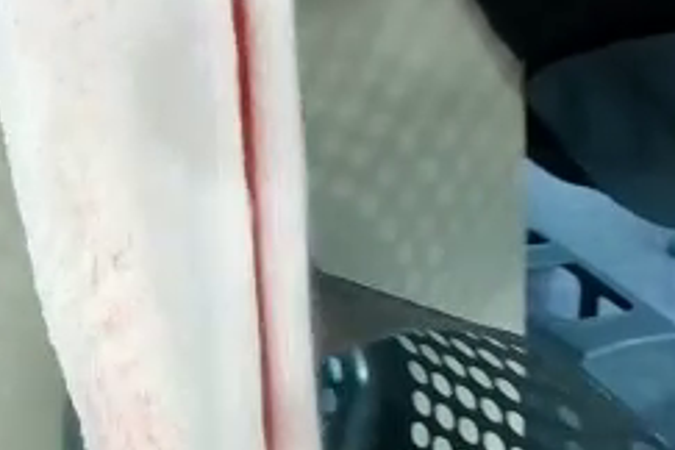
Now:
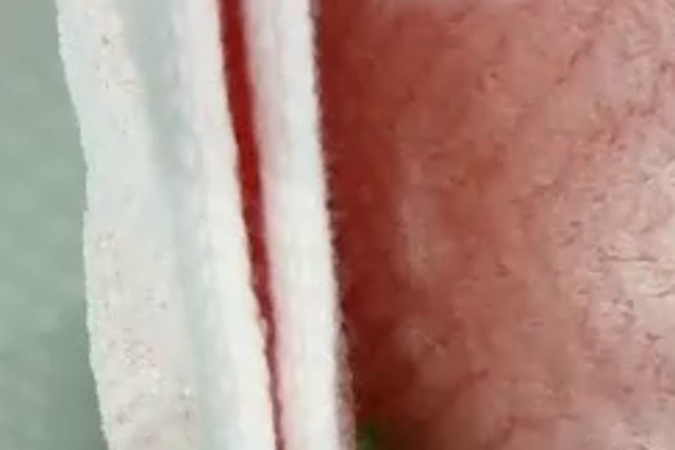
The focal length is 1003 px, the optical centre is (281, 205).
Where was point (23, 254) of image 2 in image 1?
out of view
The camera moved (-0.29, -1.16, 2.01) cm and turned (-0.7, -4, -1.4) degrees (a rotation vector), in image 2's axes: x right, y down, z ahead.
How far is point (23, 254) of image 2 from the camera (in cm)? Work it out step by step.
Same point in image 1: out of view, so can't triangulate
Estimated depth ≈ 47.3 cm
